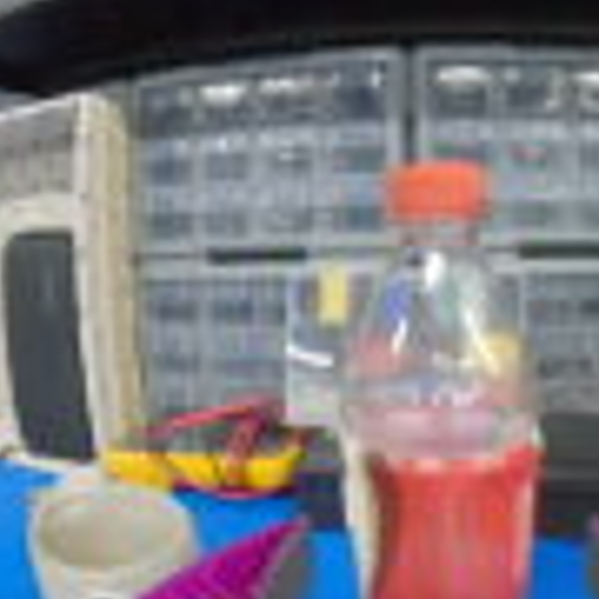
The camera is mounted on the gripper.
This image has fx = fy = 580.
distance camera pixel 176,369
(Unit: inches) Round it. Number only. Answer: 23
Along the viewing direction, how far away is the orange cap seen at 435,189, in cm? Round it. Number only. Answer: 16
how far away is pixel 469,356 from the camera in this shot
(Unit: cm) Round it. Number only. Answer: 16
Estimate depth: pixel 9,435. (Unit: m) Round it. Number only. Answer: 0.58
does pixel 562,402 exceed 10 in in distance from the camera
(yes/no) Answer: Yes
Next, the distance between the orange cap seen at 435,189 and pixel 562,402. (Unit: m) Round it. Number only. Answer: 0.41
